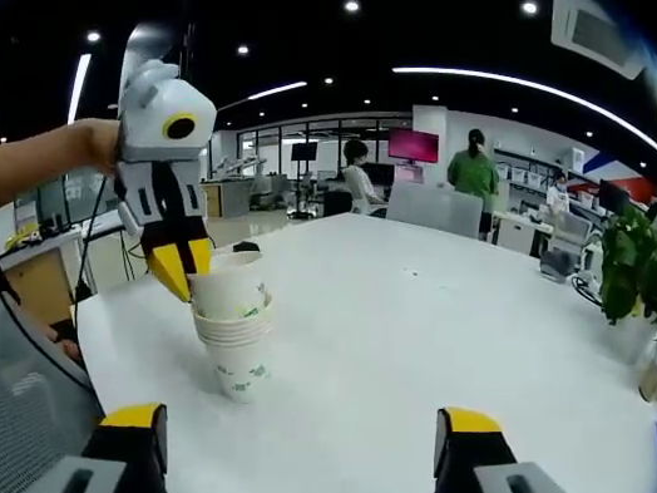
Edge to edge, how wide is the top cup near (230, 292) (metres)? About 0.056 m
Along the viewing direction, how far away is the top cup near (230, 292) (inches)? About 7.6 in
